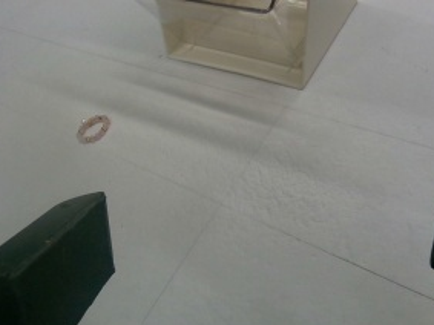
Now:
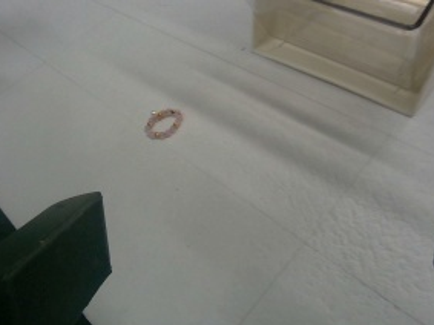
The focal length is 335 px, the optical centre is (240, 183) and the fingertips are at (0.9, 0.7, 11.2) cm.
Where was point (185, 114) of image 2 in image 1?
[111, 118]
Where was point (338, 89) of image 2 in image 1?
[242, 77]
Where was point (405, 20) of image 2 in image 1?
[264, 6]
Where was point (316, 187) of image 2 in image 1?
[228, 158]
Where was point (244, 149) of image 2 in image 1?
[165, 138]
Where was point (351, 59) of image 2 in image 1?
[249, 50]
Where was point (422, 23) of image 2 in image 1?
[274, 6]
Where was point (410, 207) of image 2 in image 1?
[305, 160]
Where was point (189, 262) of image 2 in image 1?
[123, 239]
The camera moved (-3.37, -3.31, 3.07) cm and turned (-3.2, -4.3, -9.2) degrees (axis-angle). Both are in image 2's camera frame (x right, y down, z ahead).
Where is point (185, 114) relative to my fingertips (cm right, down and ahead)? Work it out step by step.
Match in image 1: (111, 118)
Lens distortion: small
Without the rotation = (111, 118) rotated by (3.2, 4.3, 9.2) degrees = (151, 83)
Parallax in x = 151 - 185 = -34 px
Pixels from centre = 151 - 240 = -89 px
Depth = (focal length * move right - pixels from centre * move ahead) / parallax = (335 * (-3.37) - (-89) * 3.07) / (-34) = (-1128.95 - (-273.23)) / (-34) = -855.72 / (-34) = 25.2 cm
Right of the camera = (x - centre x) * depth / focal length = (185 - 240) * 25.2 / 335 = -4.1 cm
Down from the camera = (y - centre y) * depth / focal length = (114 - 183) * 25.2 / 335 = -5.2 cm
Offset = (right, down, depth) - fingertips = (-4.1, -5.2, 25.2) - (0.9, 0.7, 11.2) = (-5.0, -5.9, 14.0) cm
If I closed now, would that point be between the fingertips? no
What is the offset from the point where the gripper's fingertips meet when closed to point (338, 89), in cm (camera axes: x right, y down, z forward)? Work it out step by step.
Match in image 1: (242, 77)
Lens distortion: small
Without the rotation = (242, 77) rotated by (3.2, 4.3, 9.2) degrees = (286, 59)
Parallax in x = 286 - 338 = -52 px
Pixels from centre = 286 - 240 = 46 px
Depth = (focal length * move right - pixels from centre * move ahead) / parallax = (335 * (-3.37) - 46 * 3.07) / (-52) = (-1128.95 - 141.22) / (-52) = -1270.17 / (-52) = 24.4 cm
Right of the camera = (x - centre x) * depth / focal length = (338 - 240) * 24.4 / 335 = 7.1 cm
Down from the camera = (y - centre y) * depth / focal length = (89 - 183) * 24.4 / 335 = -6.8 cm
Offset = (right, down, depth) - fingertips = (7.1, -6.8, 24.4) - (0.9, 0.7, 11.2) = (6.2, -7.5, 13.2) cm
If I closed now, would that point be between the fingertips? no
